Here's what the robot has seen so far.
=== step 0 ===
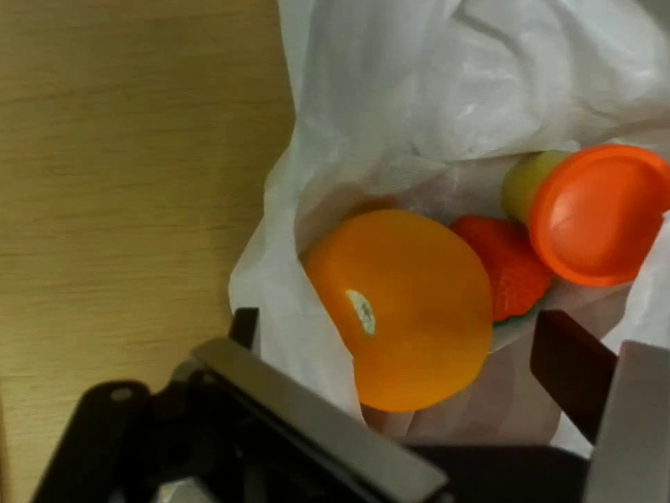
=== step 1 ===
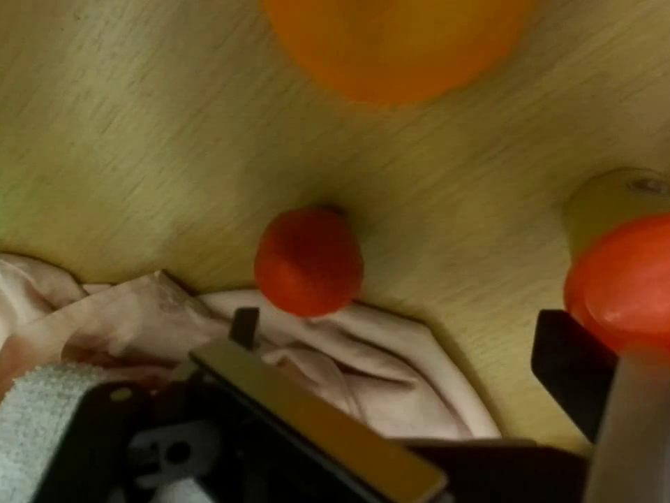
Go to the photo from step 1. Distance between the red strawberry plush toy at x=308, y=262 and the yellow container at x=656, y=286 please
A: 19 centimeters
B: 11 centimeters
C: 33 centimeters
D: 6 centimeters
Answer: B: 11 centimeters
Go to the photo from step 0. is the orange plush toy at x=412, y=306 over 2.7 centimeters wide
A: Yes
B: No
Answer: A: Yes
